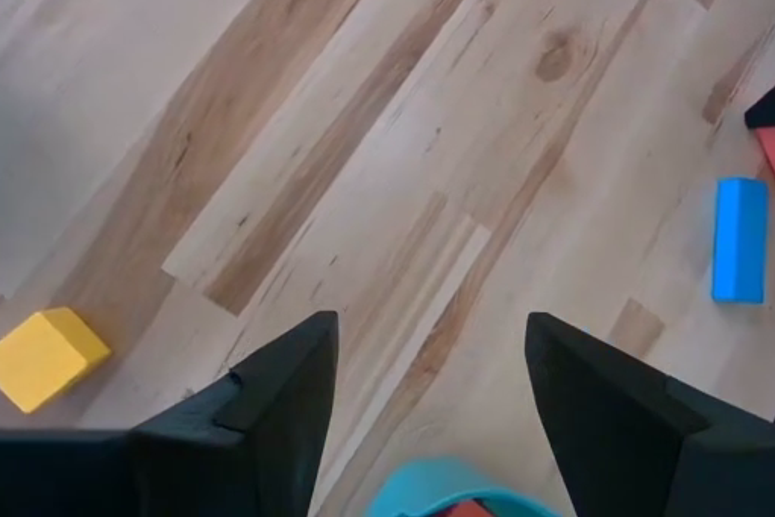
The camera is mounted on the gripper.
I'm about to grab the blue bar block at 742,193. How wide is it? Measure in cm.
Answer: 3.1 cm
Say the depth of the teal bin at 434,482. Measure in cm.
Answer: 22.0 cm
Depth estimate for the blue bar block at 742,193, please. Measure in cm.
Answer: 29.8 cm
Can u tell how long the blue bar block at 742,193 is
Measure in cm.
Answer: 7.6 cm
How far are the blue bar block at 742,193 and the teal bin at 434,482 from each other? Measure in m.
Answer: 0.252 m
